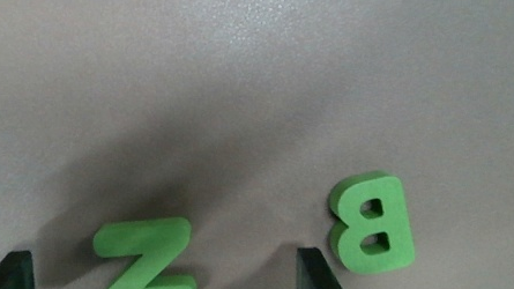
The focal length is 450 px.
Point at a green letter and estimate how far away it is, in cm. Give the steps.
Pixel: (371, 238)
Edge pixels: (359, 175), (376, 272)
Size in the image = sqrt((376 - 359)^2 + (272 - 175)^2) = 98 px
Actual size: about 3.2 cm
Depth = focal length * actual size / size in the image = 450 * 3.2 / 98 = 14.7 cm
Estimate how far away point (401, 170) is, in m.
0.151
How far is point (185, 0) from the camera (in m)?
0.147
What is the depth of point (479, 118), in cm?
15.0
